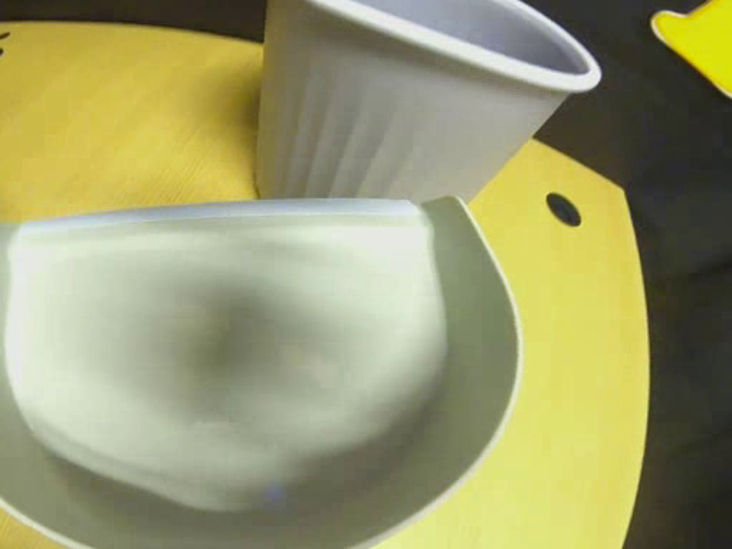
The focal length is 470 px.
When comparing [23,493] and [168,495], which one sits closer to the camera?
[23,493]

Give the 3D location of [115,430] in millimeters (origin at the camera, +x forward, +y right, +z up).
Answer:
(131, -83, -60)

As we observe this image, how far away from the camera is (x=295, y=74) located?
24.0cm

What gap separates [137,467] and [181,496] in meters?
0.019

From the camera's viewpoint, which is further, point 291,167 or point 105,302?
point 291,167

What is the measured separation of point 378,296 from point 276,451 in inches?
2.94

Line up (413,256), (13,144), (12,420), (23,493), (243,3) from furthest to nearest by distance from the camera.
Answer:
(243,3) → (13,144) → (413,256) → (12,420) → (23,493)

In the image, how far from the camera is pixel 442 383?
16.0 centimetres

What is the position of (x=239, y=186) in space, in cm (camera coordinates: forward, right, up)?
(40.0, -11.0, 9.3)

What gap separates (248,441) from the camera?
0.143 metres

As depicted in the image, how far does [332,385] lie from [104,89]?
1.604ft

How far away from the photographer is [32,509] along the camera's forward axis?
8.4 centimetres

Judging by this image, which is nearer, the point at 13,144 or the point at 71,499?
the point at 71,499

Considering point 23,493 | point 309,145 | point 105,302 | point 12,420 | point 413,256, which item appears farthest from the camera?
point 309,145

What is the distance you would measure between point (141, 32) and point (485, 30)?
0.486 metres

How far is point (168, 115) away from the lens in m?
0.430

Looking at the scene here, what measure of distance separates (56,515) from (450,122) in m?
0.253

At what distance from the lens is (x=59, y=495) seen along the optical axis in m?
0.101

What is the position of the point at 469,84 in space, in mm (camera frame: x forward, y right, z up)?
(201, 55, 103)

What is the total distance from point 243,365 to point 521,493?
0.284 meters

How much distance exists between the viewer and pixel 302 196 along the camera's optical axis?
12.55 inches

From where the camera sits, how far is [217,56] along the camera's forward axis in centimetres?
51.6

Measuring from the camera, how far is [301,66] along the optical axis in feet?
0.764
